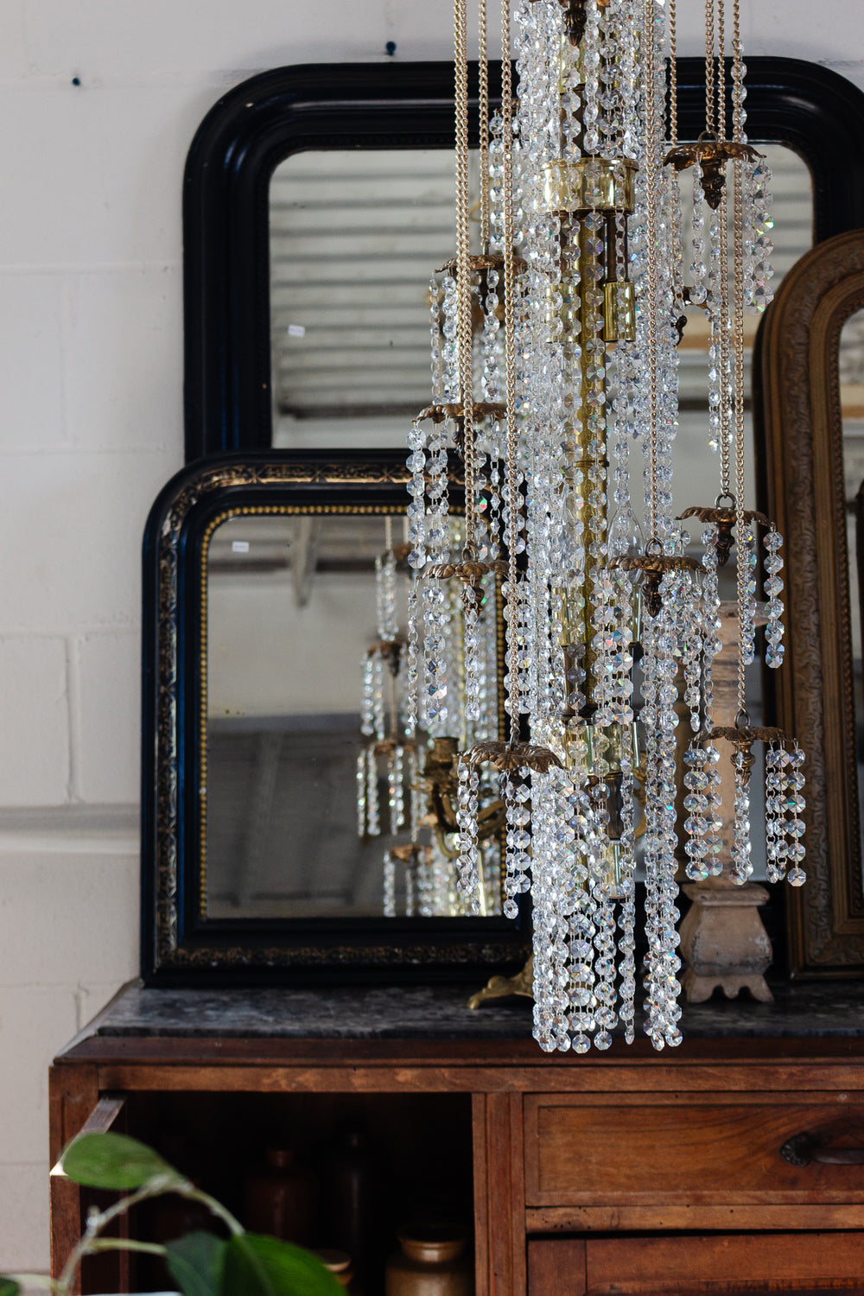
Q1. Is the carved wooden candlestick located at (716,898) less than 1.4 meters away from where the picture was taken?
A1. no

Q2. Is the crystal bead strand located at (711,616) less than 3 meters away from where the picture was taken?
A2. yes

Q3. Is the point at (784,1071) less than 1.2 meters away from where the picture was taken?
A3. no

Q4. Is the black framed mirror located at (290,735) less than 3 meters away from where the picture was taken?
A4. yes

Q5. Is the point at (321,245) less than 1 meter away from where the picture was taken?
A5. no

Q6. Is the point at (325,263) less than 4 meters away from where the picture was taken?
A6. yes

